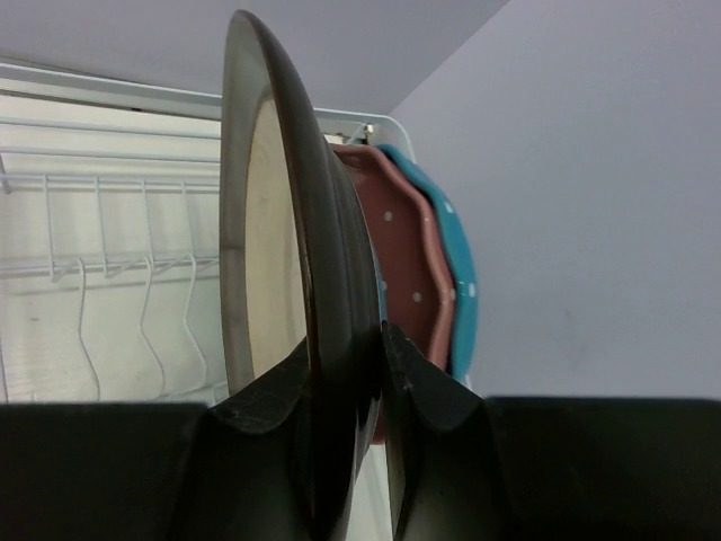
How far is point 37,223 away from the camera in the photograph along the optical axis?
30.6 cm

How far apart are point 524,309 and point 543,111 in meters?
0.16

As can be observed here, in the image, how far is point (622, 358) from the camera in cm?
31.6

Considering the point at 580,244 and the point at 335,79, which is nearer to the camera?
the point at 580,244

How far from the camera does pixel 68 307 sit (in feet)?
0.99

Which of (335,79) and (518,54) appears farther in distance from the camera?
(335,79)

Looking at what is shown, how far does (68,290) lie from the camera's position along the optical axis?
0.31 metres

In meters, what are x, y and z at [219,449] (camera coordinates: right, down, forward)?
(-0.013, 0.017, 0.040)

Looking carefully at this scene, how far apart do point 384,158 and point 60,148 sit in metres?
0.25

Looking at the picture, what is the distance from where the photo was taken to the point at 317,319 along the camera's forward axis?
0.09 m

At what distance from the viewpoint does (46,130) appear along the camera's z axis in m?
0.33

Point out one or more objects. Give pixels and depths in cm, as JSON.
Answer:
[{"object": "rack", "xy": [113, 258], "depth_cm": 32.6}, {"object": "pink dotted plate", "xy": [411, 266], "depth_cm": 23.5}, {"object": "blue dotted plate", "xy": [463, 282], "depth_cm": 23.1}]

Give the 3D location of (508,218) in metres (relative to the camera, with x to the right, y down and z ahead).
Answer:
(0.134, -0.045, 0.390)

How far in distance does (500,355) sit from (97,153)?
378 millimetres

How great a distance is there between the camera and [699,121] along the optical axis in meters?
0.27

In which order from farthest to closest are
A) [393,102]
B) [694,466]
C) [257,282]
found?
[393,102] → [257,282] → [694,466]

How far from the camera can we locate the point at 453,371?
0.24 meters

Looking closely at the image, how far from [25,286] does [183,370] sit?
0.12 metres
